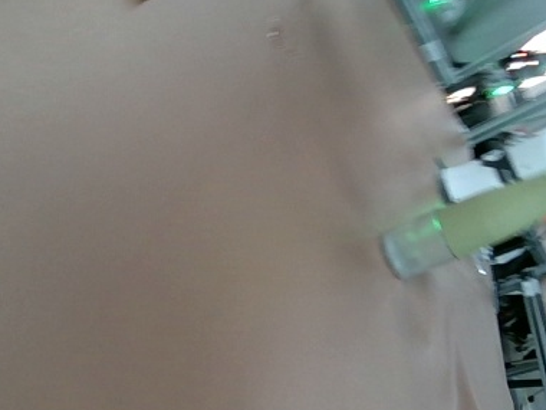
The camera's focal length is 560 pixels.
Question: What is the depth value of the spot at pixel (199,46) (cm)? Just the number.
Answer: 56.3

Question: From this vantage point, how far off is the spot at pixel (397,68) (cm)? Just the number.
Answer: 136.8

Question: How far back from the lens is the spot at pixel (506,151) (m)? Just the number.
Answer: 1.218

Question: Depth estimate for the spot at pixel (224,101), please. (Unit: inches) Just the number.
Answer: 22.1

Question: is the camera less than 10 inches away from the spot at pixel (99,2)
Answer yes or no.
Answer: no

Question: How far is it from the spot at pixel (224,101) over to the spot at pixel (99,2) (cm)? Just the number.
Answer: 15.3

